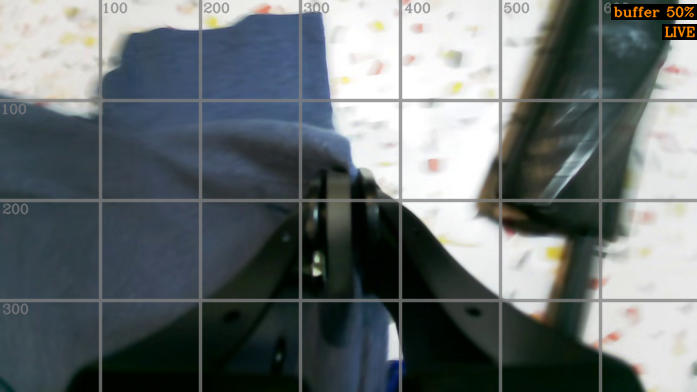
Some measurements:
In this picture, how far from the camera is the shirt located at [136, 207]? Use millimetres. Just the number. 186
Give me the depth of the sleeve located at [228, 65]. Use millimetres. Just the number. 201
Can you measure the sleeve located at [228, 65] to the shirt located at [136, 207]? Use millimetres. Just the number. 109
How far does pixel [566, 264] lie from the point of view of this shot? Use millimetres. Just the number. 200
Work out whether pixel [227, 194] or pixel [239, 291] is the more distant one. pixel [227, 194]
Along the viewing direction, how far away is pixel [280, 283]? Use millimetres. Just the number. 65
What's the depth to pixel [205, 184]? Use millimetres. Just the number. 181
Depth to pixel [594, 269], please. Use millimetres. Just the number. 192
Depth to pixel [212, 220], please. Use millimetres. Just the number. 181
